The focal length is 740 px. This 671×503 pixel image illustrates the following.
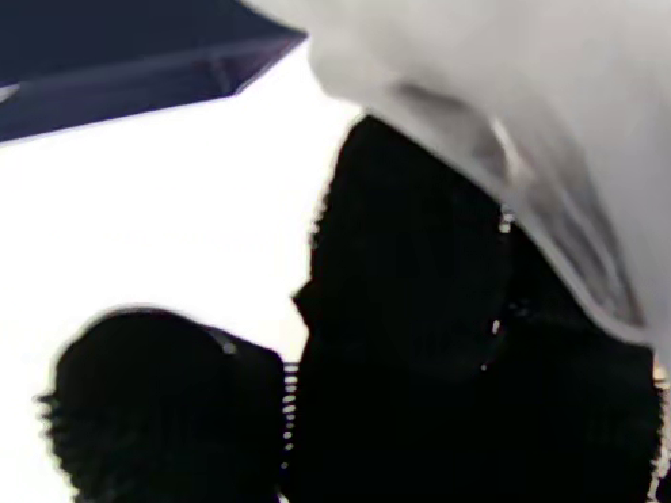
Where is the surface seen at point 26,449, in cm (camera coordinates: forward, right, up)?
(53.7, -19.7, -13.2)

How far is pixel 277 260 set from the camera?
23.49 inches

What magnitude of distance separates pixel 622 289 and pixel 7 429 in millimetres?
517

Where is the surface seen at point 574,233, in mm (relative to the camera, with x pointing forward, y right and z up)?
(91, 30, 2)

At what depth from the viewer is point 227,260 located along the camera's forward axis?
1.908ft

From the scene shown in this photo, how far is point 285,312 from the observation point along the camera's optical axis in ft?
1.972

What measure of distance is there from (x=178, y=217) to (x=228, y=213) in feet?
0.114

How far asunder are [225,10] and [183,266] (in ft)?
1.387

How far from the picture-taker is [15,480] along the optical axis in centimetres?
53.4

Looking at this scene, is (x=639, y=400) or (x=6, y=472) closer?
(x=639, y=400)

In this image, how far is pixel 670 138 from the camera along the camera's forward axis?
0.089m

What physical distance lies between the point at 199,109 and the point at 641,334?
0.512m

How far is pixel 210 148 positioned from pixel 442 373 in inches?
19.79

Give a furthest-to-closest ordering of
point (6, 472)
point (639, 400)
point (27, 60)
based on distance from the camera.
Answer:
point (6, 472)
point (27, 60)
point (639, 400)

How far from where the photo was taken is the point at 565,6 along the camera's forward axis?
0.315 feet

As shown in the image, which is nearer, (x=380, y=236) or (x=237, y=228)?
(x=380, y=236)

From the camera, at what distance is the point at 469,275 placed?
0.091 m

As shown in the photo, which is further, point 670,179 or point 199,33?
point 199,33

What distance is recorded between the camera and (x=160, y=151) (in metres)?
0.562

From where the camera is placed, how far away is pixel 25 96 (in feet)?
0.900

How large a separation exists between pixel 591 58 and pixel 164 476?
71mm

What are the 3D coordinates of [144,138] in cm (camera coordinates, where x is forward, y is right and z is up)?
(55.9, -12.3, 7.4)

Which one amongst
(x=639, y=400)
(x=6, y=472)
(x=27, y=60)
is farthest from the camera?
(x=6, y=472)
